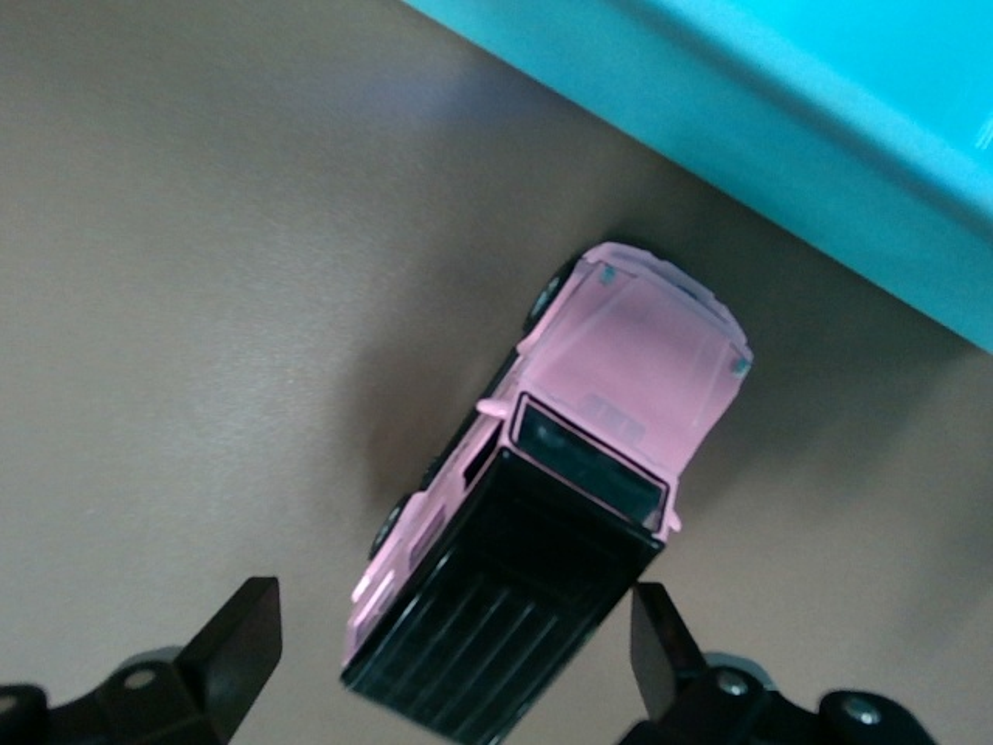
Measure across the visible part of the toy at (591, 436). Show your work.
Actual span ≈ 12.2 cm
Endpoints: (403, 713), (696, 283)
Span in pixels = √((696 - 403)² + (713 - 283)²) = 520 px
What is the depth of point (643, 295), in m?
0.14
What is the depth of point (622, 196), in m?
0.16
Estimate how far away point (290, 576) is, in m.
0.19
